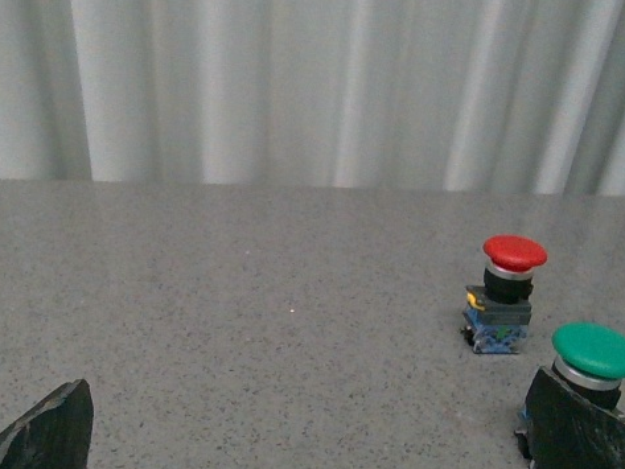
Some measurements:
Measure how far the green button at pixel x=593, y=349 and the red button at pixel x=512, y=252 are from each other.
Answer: 0.099 m
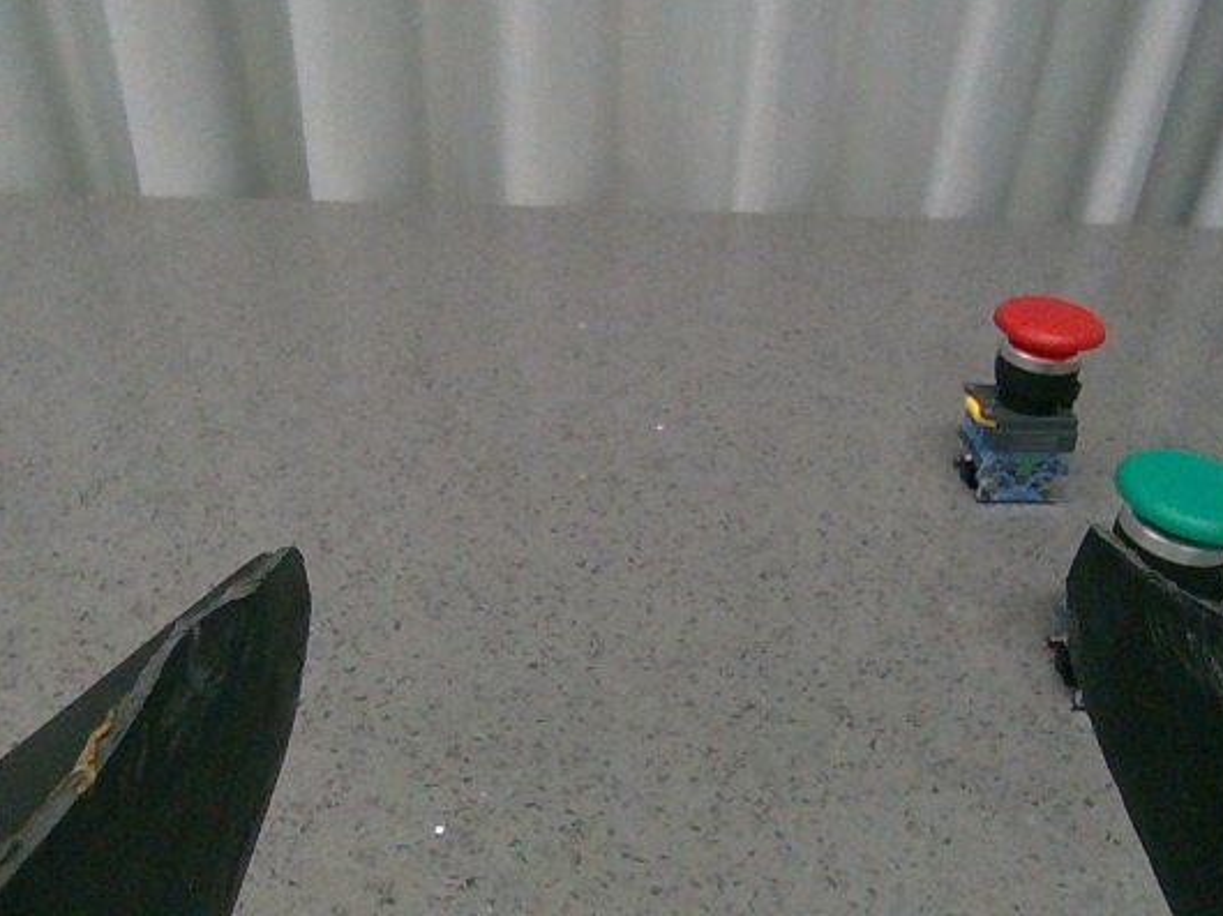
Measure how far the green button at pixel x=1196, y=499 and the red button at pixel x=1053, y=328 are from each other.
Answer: 0.099 m
